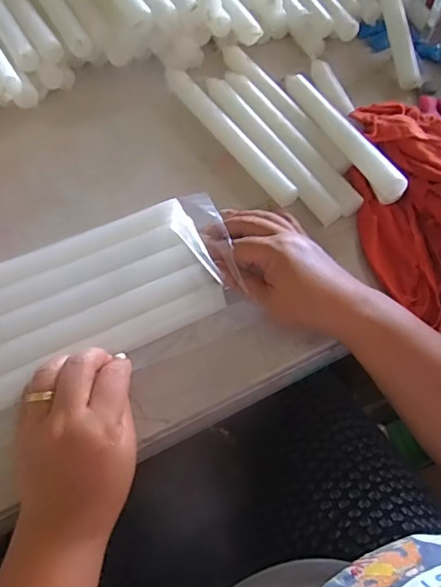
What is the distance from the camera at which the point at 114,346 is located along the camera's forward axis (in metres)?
0.36

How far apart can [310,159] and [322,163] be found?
0.01m

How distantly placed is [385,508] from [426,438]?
0.13m

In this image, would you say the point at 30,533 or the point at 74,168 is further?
the point at 74,168

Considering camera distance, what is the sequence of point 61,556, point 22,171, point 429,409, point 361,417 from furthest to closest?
point 361,417 → point 22,171 → point 429,409 → point 61,556

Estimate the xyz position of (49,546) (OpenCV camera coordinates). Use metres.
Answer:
(-0.102, 0.151, 0.291)

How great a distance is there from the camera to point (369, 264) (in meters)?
0.42

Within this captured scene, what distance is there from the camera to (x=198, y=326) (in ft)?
1.22

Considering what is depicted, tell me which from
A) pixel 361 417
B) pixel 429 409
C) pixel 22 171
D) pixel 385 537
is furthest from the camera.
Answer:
pixel 361 417

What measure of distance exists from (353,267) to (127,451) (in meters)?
0.25

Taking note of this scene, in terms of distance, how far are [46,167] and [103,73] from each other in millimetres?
139

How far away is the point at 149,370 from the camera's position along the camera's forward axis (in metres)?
0.36

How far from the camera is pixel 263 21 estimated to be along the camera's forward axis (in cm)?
54.6

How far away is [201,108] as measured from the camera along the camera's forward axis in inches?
19.30

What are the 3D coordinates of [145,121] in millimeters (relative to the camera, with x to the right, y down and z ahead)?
(-74, -173, 495)

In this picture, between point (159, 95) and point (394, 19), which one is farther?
point (394, 19)

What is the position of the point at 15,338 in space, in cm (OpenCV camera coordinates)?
(-15.1, 3.3, 36.4)

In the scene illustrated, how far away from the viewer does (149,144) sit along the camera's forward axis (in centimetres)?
48.2

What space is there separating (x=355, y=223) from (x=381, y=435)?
0.24 meters

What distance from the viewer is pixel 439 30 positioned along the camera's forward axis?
0.57 metres

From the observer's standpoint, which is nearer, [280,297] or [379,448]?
[280,297]

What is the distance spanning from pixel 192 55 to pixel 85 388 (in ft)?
1.28

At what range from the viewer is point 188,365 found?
0.37 metres
